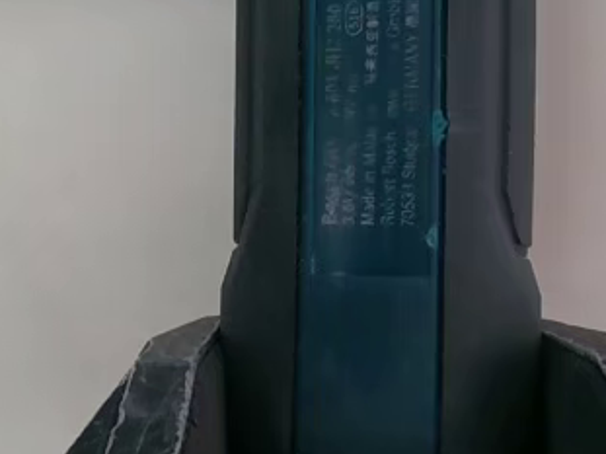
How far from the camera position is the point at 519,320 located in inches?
3.17

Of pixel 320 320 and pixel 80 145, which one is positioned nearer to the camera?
pixel 320 320

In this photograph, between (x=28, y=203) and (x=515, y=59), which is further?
(x=28, y=203)

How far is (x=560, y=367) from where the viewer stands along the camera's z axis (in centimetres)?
8.1

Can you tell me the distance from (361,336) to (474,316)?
0.012m

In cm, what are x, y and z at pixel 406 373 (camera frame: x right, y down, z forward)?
(1.1, 1.5, 7.7)

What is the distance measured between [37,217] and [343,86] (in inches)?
2.81

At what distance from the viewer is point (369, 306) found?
77 mm

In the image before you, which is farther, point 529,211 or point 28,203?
point 28,203

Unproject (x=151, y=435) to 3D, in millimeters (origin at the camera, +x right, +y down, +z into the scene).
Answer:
(-14, 19, 71)

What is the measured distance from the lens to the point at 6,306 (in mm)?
131

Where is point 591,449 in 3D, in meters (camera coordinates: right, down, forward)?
(0.029, 0.022, 0.074)

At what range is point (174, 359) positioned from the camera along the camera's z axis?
0.083 m

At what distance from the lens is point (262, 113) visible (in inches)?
3.17

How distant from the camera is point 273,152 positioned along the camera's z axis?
8.0 centimetres

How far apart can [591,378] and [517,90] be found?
0.031m

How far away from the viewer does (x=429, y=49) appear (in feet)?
0.249

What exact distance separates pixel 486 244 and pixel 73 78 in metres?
0.076

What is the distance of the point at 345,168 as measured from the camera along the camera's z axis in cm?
7.7
